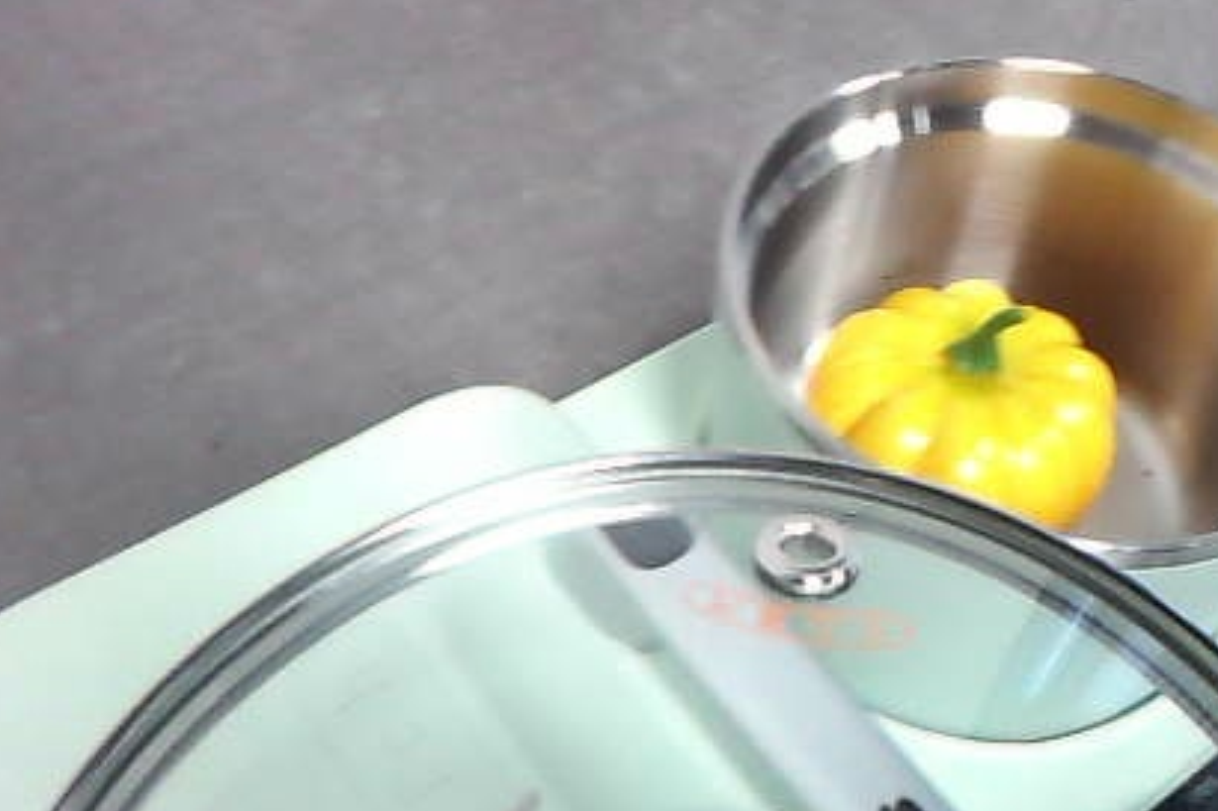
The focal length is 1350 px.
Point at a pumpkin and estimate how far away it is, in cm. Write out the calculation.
Location: (964, 393)
Edge pixels: (833, 332), (1115, 445)
Span in pixels = sqrt((1115 - 833)^2 + (445 - 332)^2) = 304 px
Actual span ≈ 7.8 cm
Distance from the camera = focal length * actual span / span in pixels = 1350 * 7.8 / 304 = 34.6 cm
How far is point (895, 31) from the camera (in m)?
0.593
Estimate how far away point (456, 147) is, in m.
0.532
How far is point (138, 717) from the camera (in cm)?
15.8
